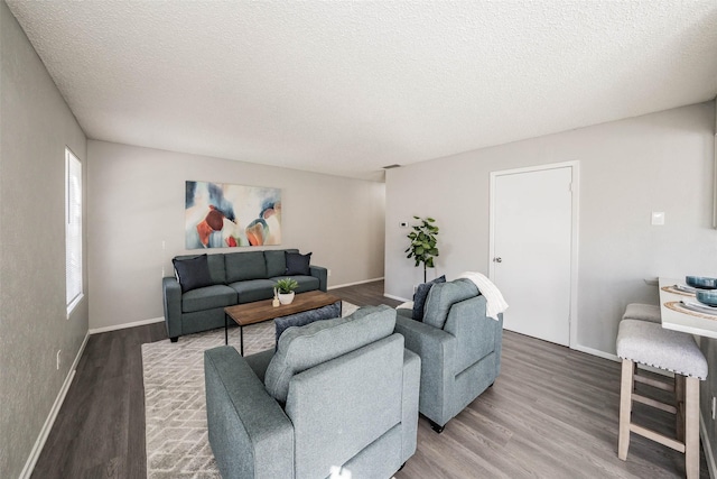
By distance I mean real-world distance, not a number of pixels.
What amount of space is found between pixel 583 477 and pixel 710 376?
1103 millimetres

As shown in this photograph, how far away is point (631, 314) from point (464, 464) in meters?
1.78

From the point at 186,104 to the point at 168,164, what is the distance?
6.26 ft

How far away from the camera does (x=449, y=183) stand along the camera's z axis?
4398 millimetres

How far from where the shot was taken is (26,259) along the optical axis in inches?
63.7

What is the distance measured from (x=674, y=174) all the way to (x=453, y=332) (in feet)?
9.04

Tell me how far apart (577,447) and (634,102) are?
2.85 meters

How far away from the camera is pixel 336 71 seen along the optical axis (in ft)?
6.63

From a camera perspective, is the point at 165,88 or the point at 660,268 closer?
the point at 165,88

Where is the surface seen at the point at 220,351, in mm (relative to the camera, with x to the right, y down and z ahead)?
(-820, 664, 1660)

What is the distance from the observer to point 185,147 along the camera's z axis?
391cm

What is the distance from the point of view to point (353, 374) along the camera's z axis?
128 cm

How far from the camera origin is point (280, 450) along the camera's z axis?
1.07m

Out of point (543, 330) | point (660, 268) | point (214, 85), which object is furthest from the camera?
point (543, 330)

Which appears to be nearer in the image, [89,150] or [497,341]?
[497,341]

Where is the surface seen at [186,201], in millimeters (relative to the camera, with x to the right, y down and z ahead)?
(-2568, -569, 4184)

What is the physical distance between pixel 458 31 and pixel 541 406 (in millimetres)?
2688

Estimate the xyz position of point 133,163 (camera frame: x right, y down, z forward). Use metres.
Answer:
(-3.06, -1.04, 3.81)

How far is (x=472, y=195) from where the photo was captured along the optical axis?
13.5ft

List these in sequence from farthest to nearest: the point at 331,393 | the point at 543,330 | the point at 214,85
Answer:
the point at 543,330 → the point at 214,85 → the point at 331,393

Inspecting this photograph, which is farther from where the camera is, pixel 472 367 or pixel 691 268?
pixel 691 268

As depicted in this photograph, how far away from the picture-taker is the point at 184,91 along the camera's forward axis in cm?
231

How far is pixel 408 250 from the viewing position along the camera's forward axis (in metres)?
4.83
